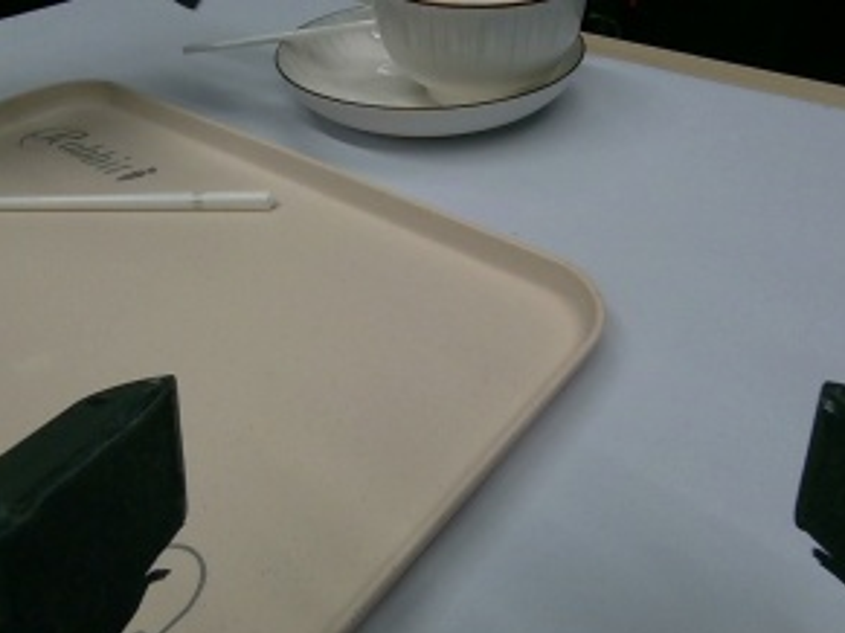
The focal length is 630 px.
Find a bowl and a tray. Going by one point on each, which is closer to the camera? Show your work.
Bowl: at (474, 47), depth ≈ 31.1 cm
Tray: at (370, 335), depth ≈ 23.2 cm
Depths: 23.2 < 31.1
Closer: tray
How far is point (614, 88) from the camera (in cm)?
37.5
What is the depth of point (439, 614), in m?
0.161
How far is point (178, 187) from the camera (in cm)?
31.4
